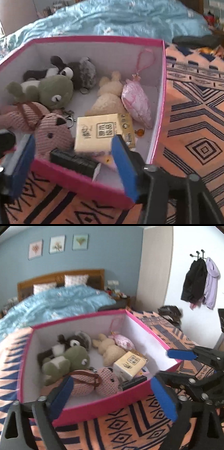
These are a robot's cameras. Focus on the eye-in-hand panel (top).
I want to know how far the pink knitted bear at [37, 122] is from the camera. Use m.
0.207 meters from the camera.
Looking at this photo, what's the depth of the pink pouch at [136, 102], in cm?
I'd estimate 22.3 centimeters.
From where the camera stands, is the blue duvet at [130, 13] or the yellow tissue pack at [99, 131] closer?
The yellow tissue pack is closer to the camera.
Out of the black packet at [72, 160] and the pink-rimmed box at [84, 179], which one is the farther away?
Looks like the black packet.
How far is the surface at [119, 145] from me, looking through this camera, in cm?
10.3 centimeters from the camera.
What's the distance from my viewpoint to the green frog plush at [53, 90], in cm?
The camera is 25.1 centimeters from the green frog plush at [53, 90].
